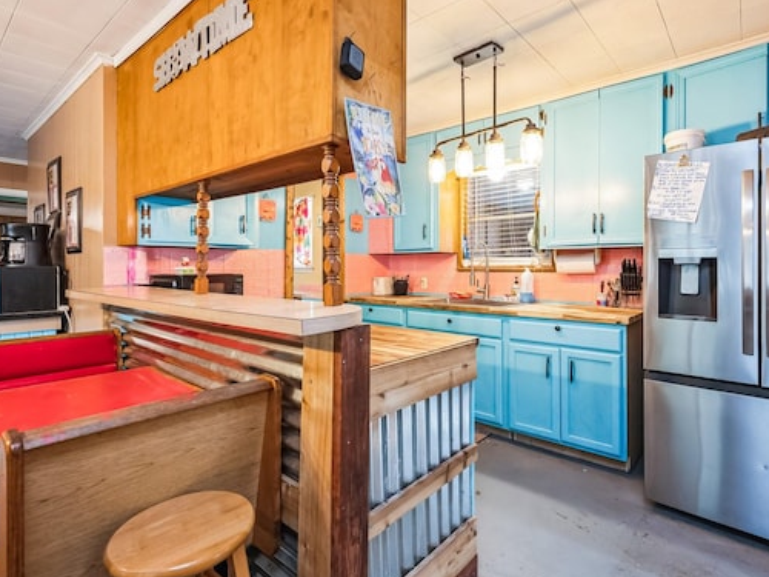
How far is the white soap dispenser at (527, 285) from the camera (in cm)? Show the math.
Edges: (527, 267), (526, 302)
True span: about 28.4 cm
Span in pixels = sqrt((527 - 526)^2 + (302 - 267)^2) = 35 px
Focal length: about 420 px
Depth = focal length * true span / span in pixels = 420 * 28.4 / 35 = 340.8 cm
